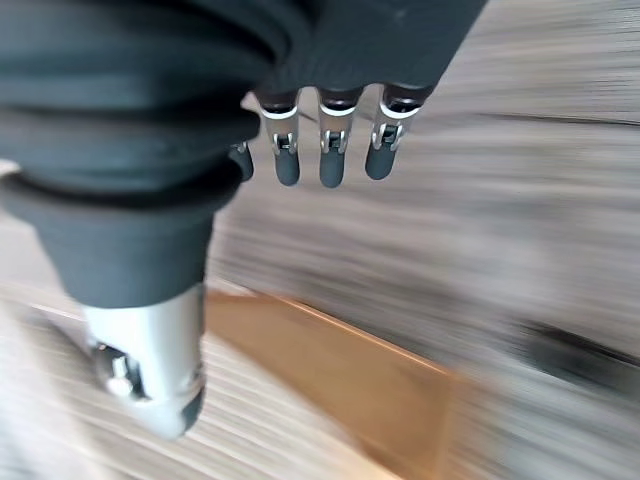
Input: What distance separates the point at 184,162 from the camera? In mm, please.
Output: 50 millimeters.
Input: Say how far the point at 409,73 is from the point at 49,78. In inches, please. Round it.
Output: 3 inches.
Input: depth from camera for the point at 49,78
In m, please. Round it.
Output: 0.04 meters.
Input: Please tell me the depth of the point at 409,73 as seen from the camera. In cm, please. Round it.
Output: 9 centimeters.
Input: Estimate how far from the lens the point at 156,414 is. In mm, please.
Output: 80 millimeters.
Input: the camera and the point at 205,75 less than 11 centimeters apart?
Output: Yes.
